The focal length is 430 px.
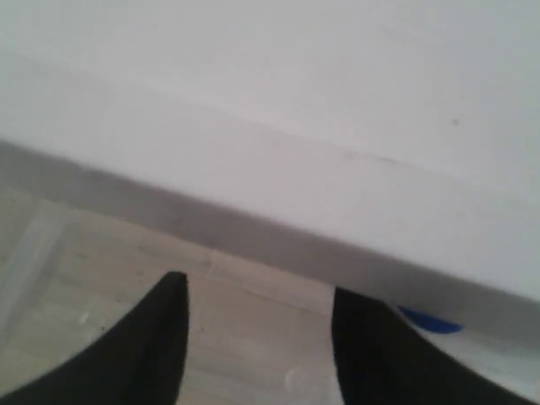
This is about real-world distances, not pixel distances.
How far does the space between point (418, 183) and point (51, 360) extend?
246mm

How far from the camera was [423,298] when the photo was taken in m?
0.078

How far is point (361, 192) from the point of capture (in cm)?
7.2

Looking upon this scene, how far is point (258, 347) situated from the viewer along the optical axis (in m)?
0.266

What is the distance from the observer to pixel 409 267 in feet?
0.229

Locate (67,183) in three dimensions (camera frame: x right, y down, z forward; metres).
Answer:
(-0.034, -0.003, 0.073)

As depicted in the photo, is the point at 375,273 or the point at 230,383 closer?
the point at 375,273

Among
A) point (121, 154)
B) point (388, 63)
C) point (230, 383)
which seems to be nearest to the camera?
point (121, 154)

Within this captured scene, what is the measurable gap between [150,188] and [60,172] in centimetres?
1.6

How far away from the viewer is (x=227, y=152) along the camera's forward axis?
0.071 m

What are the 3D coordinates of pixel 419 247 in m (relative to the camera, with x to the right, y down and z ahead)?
(0.024, 0.007, 0.069)

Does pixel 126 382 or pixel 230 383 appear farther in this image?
pixel 230 383

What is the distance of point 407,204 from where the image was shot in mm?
73

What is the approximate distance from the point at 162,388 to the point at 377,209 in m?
0.044

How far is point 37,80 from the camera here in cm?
7.3

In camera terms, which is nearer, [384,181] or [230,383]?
[384,181]

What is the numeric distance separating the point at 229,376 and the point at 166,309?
0.181 metres

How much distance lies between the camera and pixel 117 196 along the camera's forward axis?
7.3 cm

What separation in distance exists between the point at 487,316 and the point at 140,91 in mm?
73

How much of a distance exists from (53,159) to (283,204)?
37mm

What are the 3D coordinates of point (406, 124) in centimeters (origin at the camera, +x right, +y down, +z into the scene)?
(2.8, -1.6, 9.0)

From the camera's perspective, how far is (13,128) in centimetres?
6.8

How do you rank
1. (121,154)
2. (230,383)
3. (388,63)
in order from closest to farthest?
(121,154), (388,63), (230,383)
